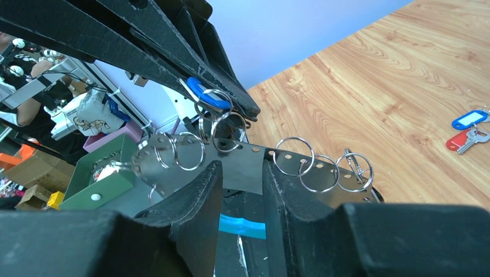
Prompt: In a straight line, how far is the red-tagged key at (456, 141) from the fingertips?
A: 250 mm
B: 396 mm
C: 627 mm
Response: B

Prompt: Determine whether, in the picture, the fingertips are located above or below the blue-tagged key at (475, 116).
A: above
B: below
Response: B

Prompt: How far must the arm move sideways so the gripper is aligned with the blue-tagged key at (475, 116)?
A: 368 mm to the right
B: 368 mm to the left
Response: A

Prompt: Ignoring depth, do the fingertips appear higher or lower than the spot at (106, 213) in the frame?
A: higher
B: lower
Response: A

